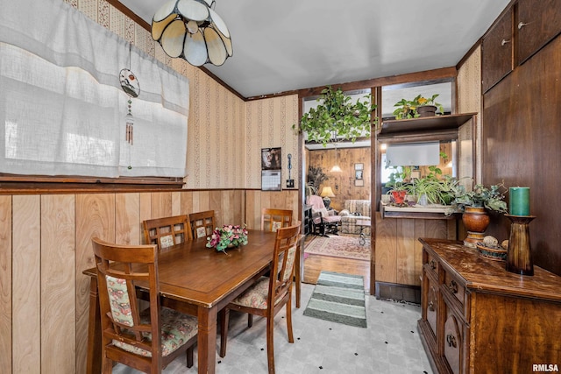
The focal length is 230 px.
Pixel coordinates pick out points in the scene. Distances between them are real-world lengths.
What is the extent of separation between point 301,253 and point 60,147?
2566mm

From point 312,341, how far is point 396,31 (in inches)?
109

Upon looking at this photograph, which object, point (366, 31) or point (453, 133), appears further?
point (453, 133)

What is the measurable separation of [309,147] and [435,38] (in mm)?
5472

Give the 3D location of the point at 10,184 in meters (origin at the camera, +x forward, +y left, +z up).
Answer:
(1.23, 1.44, 0.01)

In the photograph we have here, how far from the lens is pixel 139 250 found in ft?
3.35

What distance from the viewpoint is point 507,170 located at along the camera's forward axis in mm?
1700

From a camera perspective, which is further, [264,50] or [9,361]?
[264,50]

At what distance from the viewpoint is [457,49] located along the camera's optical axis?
2268mm

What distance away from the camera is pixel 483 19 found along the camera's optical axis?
1.87 meters

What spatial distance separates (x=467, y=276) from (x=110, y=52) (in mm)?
2614

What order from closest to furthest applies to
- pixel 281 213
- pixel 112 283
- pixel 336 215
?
pixel 112 283
pixel 281 213
pixel 336 215

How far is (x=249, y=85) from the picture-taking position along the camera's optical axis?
3.08 meters

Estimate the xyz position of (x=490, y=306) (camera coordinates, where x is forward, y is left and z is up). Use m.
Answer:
(1.08, -0.99, -0.56)

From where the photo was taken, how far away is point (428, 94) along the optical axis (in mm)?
3412

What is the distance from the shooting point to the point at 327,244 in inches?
200

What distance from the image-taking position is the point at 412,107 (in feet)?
8.22

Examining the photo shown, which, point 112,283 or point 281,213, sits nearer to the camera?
point 112,283

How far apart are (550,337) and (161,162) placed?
262 cm

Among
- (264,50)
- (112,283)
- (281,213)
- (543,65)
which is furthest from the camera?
(281,213)

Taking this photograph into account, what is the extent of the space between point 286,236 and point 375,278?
183 cm

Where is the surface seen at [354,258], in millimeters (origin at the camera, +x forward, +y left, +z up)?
(4109, -1320, -1281)

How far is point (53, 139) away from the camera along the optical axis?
1.36 m
